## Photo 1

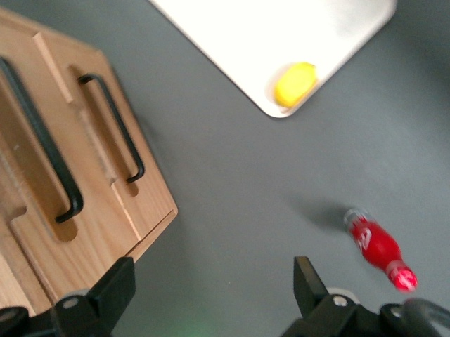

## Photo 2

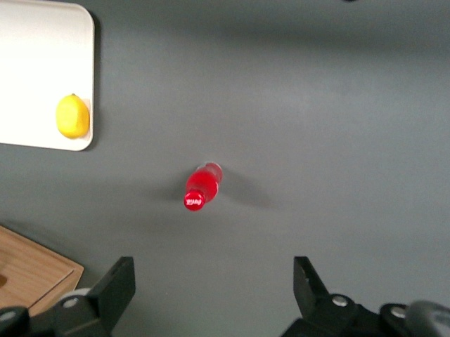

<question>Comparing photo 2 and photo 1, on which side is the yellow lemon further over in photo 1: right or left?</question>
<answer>right</answer>
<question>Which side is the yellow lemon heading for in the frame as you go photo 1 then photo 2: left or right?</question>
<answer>left</answer>
